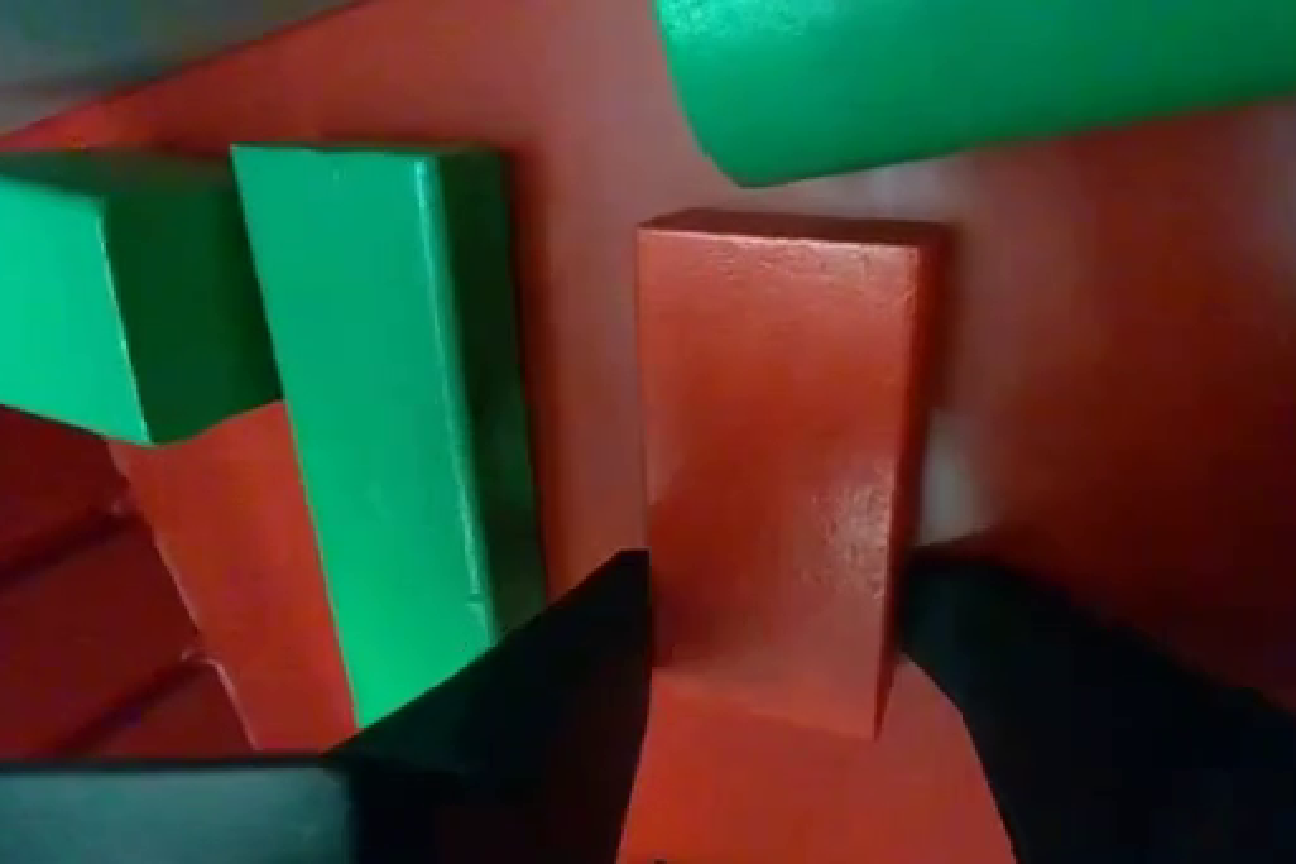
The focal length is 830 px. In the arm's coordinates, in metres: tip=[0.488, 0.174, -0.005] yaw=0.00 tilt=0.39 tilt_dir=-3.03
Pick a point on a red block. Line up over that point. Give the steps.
Red block: at (786, 456)
Spot straight below the gripper: (823, 593)
Gap right in the image ~ -0.002 m
Gap up in the image ~ 0.024 m
Image right, in the arm's axes = (cos(yaw), sin(yaw)) = (cos(0.00), sin(0.00)) = (1.000, 0.000)
Image up, in the arm's axes = (-sin(yaw), cos(yaw)) = (0.000, 1.000)
Move = gap right * image right + gap up * image up = -0.002 * (1.000, 0.000) + 0.024 * (0.000, 1.000) = (-0.002, 0.024) m
Goal = tip + move = (0.488, 0.174) + (-0.002, 0.024) = (0.486, 0.198) m
Length of the move = sqrt((-0.002)**2 + 0.024**2) = 0.024 m
Lined up before the move (within 0.02 m)? 0.024 >= 0.02, so no
